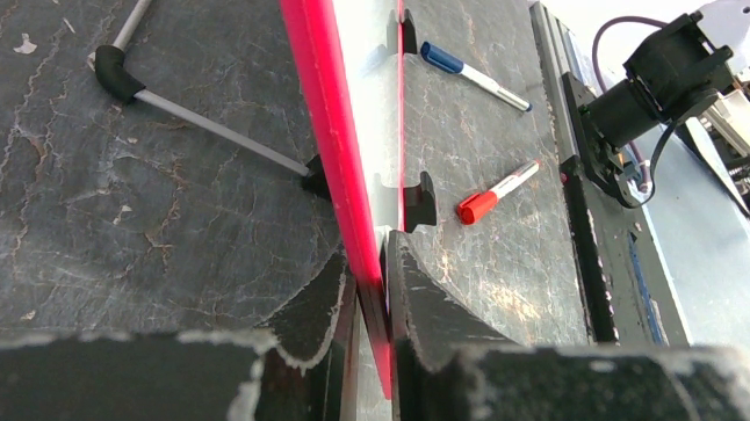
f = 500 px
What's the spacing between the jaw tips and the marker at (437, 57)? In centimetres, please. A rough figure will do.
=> 29 cm
